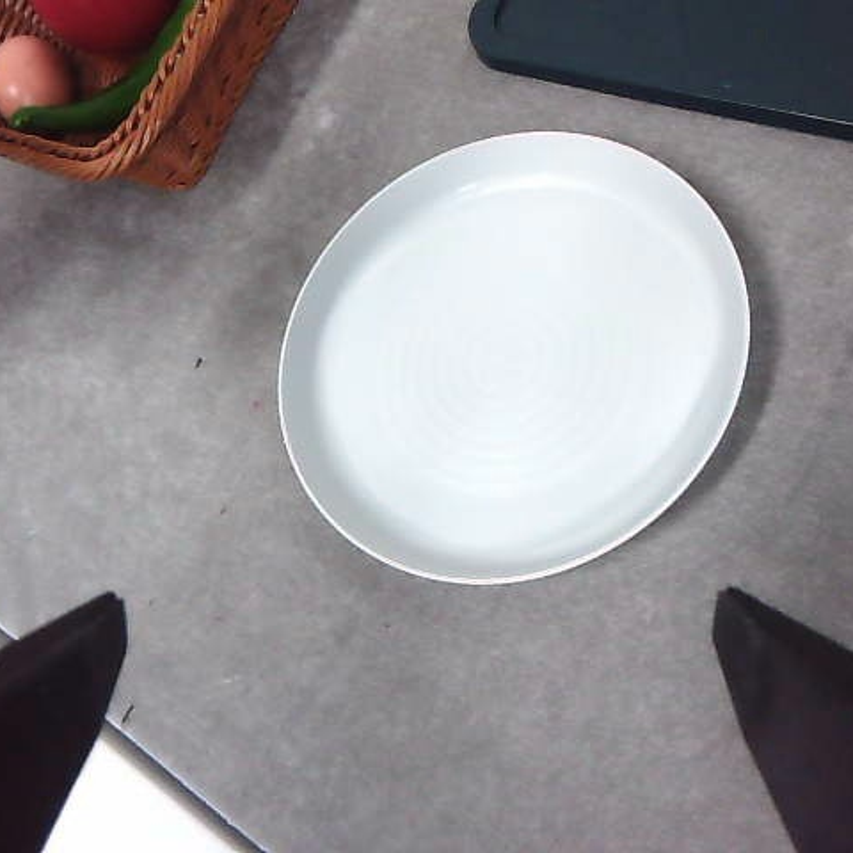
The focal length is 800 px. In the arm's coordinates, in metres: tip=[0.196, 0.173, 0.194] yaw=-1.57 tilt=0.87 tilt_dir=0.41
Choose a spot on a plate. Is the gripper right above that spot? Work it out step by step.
Plate: pixel (510, 356)
Where the gripper would land: (639, 703)
Gap right in the image ≈ -0.035 m
Gap up in the image ≈ 0.132 m
Image right, in the arm's axes = (cos(yaw), sin(yaw)) = (cos(-1.57), sin(-1.57)) = (0.001, -1.000)
Image up, in the arm's axes = (-sin(yaw), cos(yaw)) = (1.000, 0.001)
Move = gap right × image right + gap up × image up = -0.035 × (0.001, -1.000) + 0.132 × (1.000, 0.001) = (0.132, 0.035) m
Target = tip + move = (0.196, 0.173) + (0.132, 0.035) = (0.328, 0.208) m
Distance to move = √(0.132² + 0.035²) = 0.137 m
Lined up (within 0.02 m)? 0.137 ≥ 0.02, so no
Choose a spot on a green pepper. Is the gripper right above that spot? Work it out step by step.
Green pepper: pixel (112, 98)
Where the gripper would land: (639, 703)
Gap right in the image ≈ -0.221 m
Gap up in the image ≈ 0.291 m
Image right, in the arm's axes = (cos(yaw), sin(yaw)) = (cos(-1.57), sin(-1.57)) = (0.001, -1.000)
Image up, in the arm's axes = (-sin(yaw), cos(yaw)) = (1.000, 0.001)
Move = gap right × image right + gap up × image up = -0.221 × (0.001, -1.000) + 0.291 × (1.000, 0.001) = (0.291, 0.221) m
Target = tip + move = (0.196, 0.173) + (0.291, 0.221) = (0.487, 0.394) m
Distance to move = √(0.291² + 0.221²) = 0.365 m
Lined up (within 0.02 m)? 0.365 ≥ 0.02, so no
